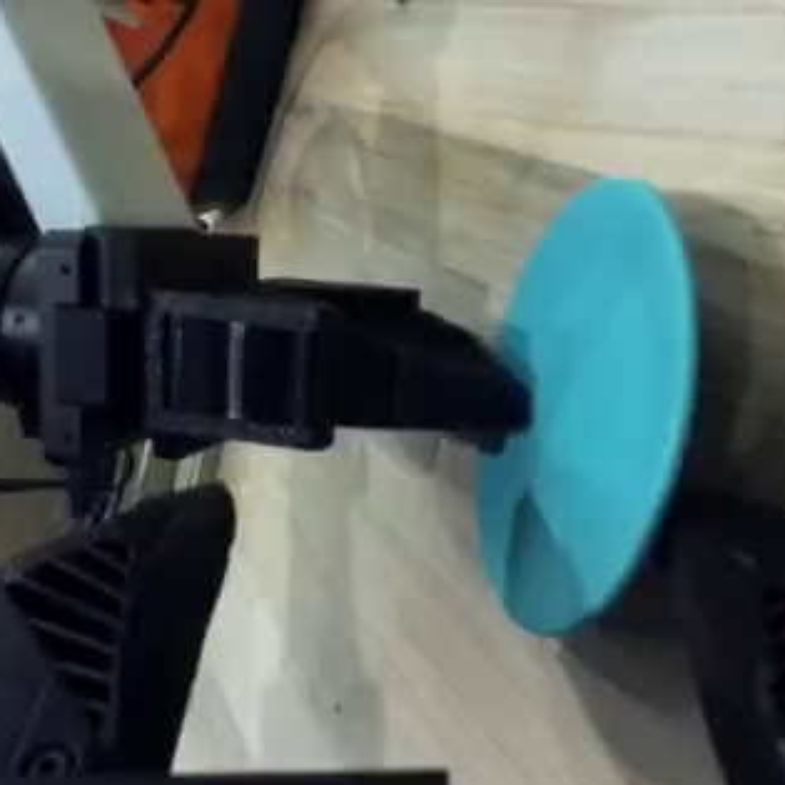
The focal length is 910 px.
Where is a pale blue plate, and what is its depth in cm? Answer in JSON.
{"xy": [599, 327], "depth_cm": 22.4}
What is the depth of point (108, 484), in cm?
49.1
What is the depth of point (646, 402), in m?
0.194
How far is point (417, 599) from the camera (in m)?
0.312
